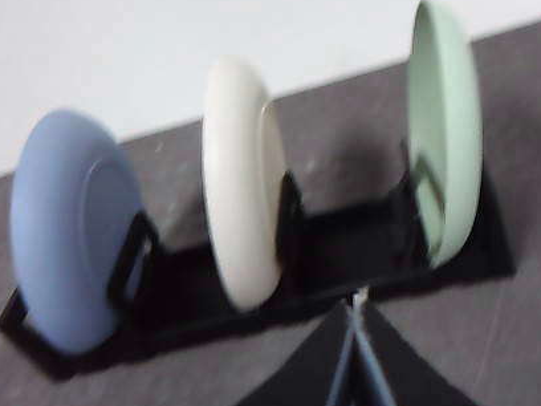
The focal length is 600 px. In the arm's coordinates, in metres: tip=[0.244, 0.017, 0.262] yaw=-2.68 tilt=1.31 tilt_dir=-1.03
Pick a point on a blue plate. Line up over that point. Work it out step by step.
Blue plate: at (72, 226)
Spot straight below the gripper: below the picture
Offset right in the picture: about -0.239 m
Offset up in the picture: about 0.238 m
Picture right, in the arm's axes = (cos(yaw), sin(yaw)) = (cos(-2.68), sin(-2.68)) = (-0.895, -0.445)
Picture up, in the arm's axes = (-sin(yaw), cos(yaw)) = (0.445, -0.895)
Move = offset right * picture right + offset up * picture up = -0.239 * (-0.895, -0.445) + 0.238 * (0.445, -0.895) = (0.320, -0.107) m
New position = tip + move = (0.244, 0.017) + (0.320, -0.107) = (0.564, -0.090) m
Length of the move = sqrt(0.320^2 + (-0.107)^2) = 0.337 m
Lined up already (within 0.02 m)? 0.337 >= 0.02, so no
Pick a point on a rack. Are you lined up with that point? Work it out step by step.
Rack: at (346, 239)
Spot straight below the gripper: below the picture
Offset right in the picture: about -0.076 m
Offset up in the picture: about 0.320 m
Picture right, in the arm's axes = (cos(yaw), sin(yaw)) = (cos(-2.68), sin(-2.68)) = (-0.895, -0.445)
Picture up, in the arm's axes = (-sin(yaw), cos(yaw)) = (0.445, -0.895)
Move = offset right * picture right + offset up * picture up = -0.076 * (-0.895, -0.445) + 0.320 * (0.445, -0.895) = (0.210, -0.253) m
New position = tip + move = (0.244, 0.017) + (0.210, -0.253) = (0.454, -0.236) m
Length of the move = sqrt(0.210^2 + (-0.253)^2) = 0.329 m
Lined up (within 0.02 m)? 0.329 >= 0.02, so no
